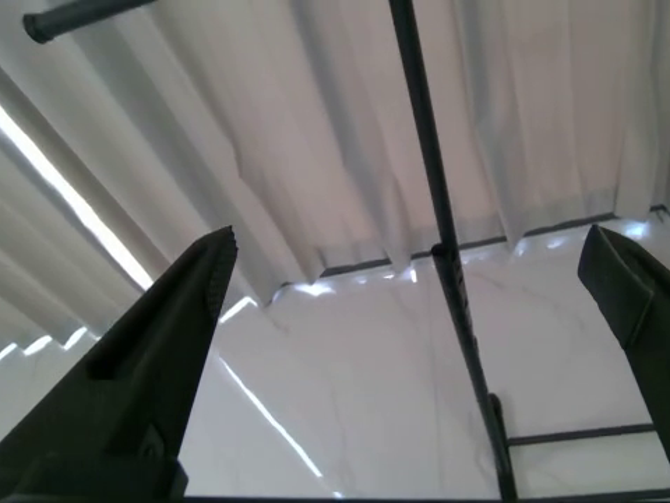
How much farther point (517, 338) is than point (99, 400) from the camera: 1.12 m.
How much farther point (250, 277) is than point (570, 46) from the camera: 0.51 m.
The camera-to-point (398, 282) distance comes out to 1.57 m.
